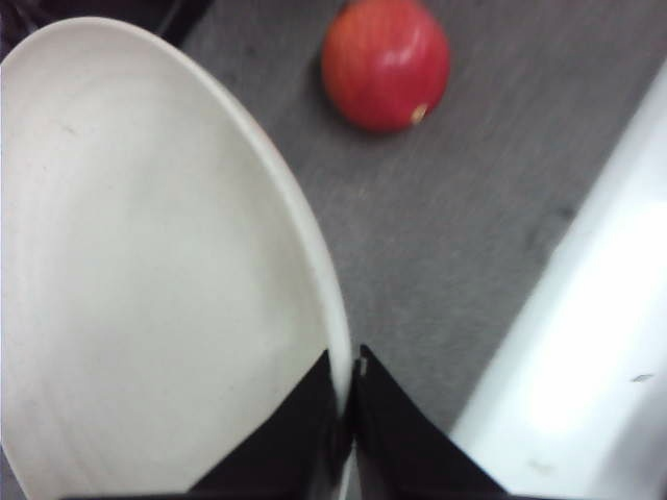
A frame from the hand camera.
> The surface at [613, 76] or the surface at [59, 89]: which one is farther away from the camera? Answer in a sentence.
Of the surface at [613, 76] and the surface at [59, 89], the more distant from the viewpoint is the surface at [613, 76].
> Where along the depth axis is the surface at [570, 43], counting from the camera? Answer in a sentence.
Measured from the camera, the surface at [570, 43] is 32.4 centimeters away.
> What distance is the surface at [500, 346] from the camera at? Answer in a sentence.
Measured from the camera, the surface at [500, 346] is 31.1 centimeters away.
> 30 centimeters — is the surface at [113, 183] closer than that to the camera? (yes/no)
Yes.
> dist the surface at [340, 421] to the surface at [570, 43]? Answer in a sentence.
Measured point to point, the surface at [340, 421] and the surface at [570, 43] are 32.1 centimeters apart.
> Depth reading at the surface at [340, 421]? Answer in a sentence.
By my estimate, the surface at [340, 421] is 10.6 centimeters from the camera.
